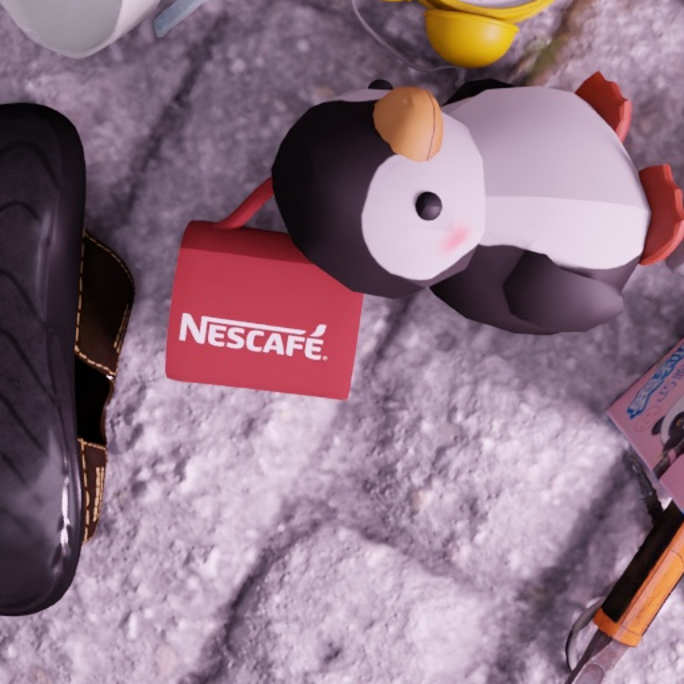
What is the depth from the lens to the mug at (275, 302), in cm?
65.6
